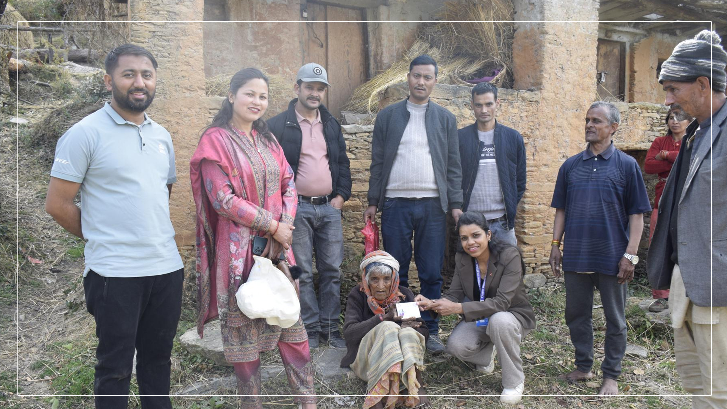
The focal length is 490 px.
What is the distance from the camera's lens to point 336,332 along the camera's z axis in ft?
12.7

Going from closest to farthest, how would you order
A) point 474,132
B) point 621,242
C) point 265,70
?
point 621,242, point 474,132, point 265,70

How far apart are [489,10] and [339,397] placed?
4744 millimetres

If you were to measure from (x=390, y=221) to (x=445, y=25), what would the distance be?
3376 millimetres

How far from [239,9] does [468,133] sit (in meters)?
2.96

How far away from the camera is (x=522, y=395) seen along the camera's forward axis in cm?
329

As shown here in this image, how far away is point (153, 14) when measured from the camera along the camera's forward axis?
4262 mm

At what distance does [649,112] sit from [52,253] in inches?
297

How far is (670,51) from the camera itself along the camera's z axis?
27.9 ft

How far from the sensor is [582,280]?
3400mm

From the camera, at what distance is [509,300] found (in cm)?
327

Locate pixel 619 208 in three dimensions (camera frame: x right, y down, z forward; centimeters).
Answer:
(173, 2, 332)

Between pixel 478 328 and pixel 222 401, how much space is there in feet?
5.81

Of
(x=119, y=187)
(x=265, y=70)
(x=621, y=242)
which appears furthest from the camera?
(x=265, y=70)

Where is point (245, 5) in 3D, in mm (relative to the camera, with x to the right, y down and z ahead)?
(-1282, -2174, 5367)

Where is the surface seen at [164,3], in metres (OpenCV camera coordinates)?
(-1.73, -1.74, 4.28)

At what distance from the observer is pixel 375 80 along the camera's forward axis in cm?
580

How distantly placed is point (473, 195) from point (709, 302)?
6.70 ft

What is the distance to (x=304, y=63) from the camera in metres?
5.72

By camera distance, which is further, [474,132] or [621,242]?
[474,132]

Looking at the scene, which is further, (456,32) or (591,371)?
(456,32)

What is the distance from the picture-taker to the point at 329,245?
3756 mm

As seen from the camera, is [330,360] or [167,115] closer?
[330,360]
